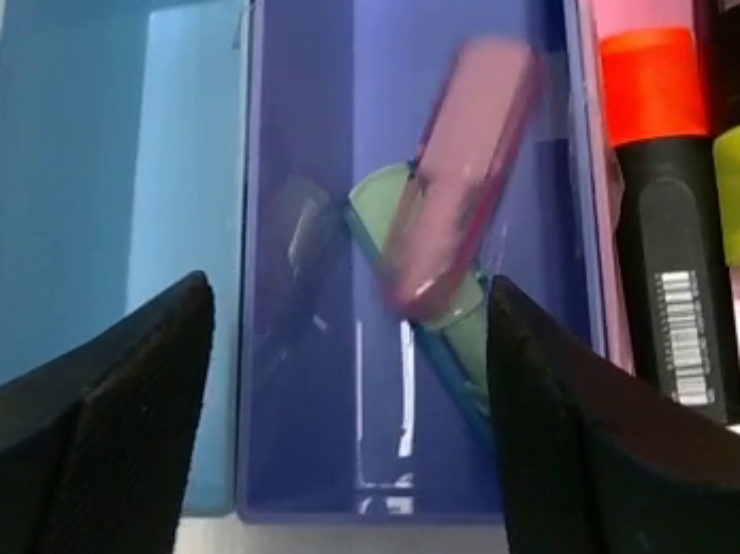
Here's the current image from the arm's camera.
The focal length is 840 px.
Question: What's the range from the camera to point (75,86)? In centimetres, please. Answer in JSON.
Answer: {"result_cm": 24.3}

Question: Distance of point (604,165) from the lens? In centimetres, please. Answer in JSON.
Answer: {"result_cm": 16.4}

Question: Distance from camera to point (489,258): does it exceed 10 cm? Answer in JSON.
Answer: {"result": true}

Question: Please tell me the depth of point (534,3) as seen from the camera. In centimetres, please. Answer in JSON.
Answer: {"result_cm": 24.6}

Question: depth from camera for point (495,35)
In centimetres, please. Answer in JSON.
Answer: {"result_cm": 24.8}

